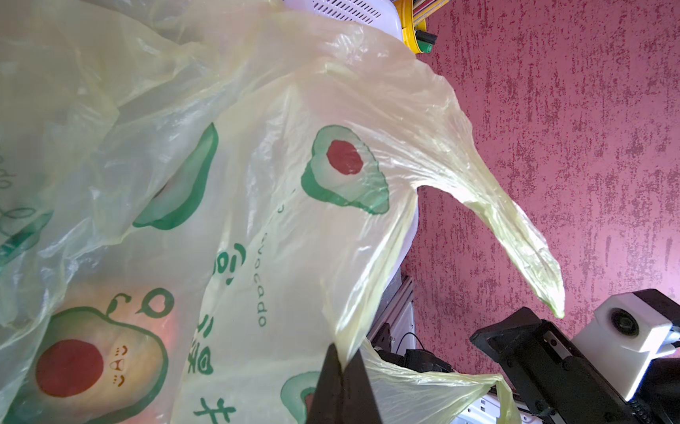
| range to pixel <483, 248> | 70 cm |
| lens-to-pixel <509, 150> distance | 62 cm |
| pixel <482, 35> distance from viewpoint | 60 cm |
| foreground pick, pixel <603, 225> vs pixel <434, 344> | pixel <603, 225> |
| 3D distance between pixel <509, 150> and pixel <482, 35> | 26 cm |
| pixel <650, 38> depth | 48 cm |
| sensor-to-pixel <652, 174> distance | 51 cm |
